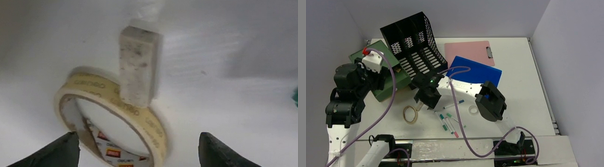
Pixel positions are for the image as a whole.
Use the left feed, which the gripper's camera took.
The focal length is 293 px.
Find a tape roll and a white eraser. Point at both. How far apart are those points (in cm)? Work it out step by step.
Tape roll: pixel (113, 122), depth ≈ 24.3 cm
White eraser: pixel (140, 63), depth ≈ 17.2 cm
Difference across the image ≈ 4.7 cm
Depth difference = 24.3 - 17.2 = 7.1 cm
Straight-line distance = √(difference across the image² + depth difference²) = √(4.7² + 7.1²) = 8.5 cm
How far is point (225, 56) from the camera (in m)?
0.161
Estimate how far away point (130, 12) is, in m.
0.165
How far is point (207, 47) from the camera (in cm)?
16.1
